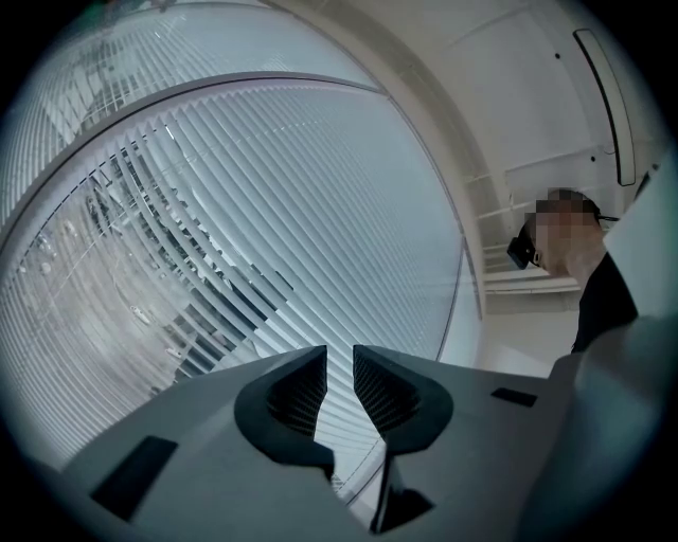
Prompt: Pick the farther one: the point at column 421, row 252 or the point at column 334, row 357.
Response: That would be the point at column 421, row 252.

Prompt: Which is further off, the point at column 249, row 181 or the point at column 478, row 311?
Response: That's the point at column 478, row 311.

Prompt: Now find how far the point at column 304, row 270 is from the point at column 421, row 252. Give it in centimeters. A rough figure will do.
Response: roughly 43cm

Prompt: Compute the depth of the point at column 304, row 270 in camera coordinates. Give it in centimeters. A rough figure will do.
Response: It's roughly 26cm from the lens.

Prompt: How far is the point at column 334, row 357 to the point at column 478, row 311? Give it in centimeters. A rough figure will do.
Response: Approximately 155cm.

